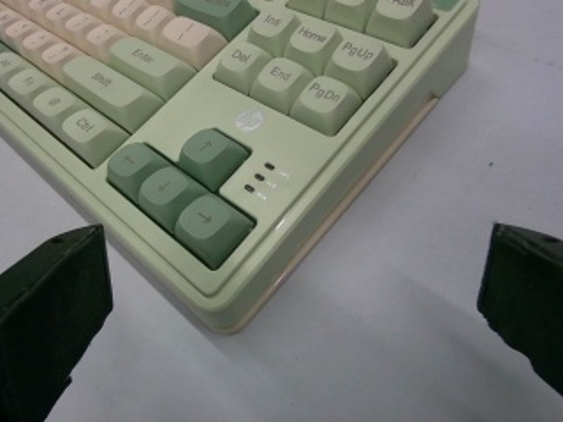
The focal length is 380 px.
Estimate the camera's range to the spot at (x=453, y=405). 107 millimetres
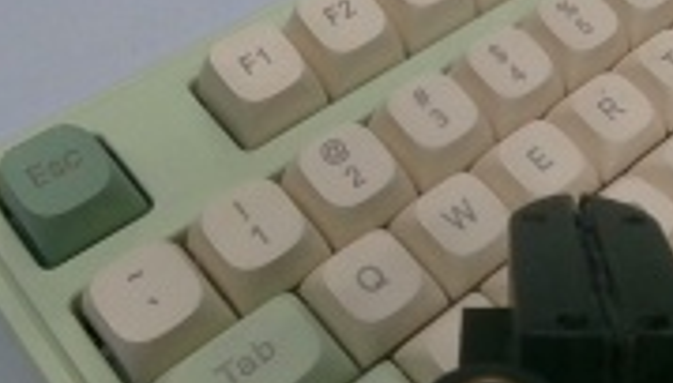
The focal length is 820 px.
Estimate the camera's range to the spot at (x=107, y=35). 216 millimetres
